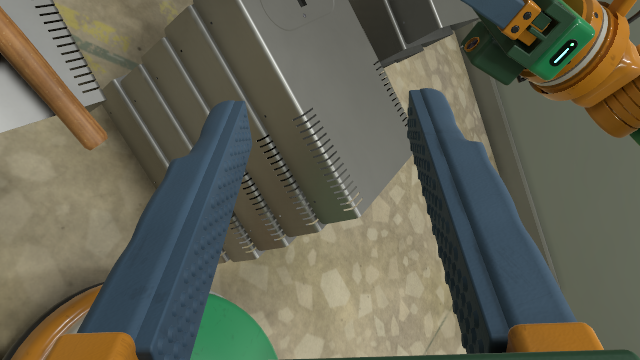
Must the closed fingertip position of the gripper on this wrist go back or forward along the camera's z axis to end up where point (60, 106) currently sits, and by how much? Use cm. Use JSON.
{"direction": "forward", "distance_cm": 38.5}

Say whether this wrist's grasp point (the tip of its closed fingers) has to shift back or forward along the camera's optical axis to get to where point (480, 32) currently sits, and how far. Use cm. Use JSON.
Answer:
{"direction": "forward", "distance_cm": 17.3}

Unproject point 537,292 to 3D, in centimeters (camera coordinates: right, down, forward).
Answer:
(3.6, 1.9, 8.3)

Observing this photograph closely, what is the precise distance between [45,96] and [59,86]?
0.060ft

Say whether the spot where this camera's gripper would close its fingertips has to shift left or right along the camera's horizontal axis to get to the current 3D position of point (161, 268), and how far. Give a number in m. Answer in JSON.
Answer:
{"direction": "left", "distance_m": 0.033}

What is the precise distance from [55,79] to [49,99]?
23 mm

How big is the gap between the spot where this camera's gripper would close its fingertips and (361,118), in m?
0.612

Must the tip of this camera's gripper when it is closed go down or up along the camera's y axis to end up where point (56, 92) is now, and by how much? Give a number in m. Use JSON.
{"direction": "up", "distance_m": 0.076}

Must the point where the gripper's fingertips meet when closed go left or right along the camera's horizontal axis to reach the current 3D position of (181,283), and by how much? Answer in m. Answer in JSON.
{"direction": "left", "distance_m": 0.029}

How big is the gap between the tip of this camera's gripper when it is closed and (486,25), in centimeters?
21.5

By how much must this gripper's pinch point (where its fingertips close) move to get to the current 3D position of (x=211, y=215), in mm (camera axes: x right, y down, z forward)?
(-28, 29, -51)

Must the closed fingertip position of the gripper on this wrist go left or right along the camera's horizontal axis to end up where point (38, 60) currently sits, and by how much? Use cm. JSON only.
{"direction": "left", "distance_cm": 30.9}

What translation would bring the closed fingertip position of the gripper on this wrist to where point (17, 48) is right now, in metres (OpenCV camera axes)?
(-0.325, -0.119, 0.363)

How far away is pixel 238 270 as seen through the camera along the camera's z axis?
1.024m

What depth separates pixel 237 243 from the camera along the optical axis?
0.873m

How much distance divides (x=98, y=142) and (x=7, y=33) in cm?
14.2

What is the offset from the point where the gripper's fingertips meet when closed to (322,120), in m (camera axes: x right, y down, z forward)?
(0.001, -0.063, 0.532)

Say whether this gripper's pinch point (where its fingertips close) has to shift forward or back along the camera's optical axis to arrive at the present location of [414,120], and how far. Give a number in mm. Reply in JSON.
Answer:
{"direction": "back", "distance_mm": 20}

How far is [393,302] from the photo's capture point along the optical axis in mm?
1380

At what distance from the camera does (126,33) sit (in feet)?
3.181
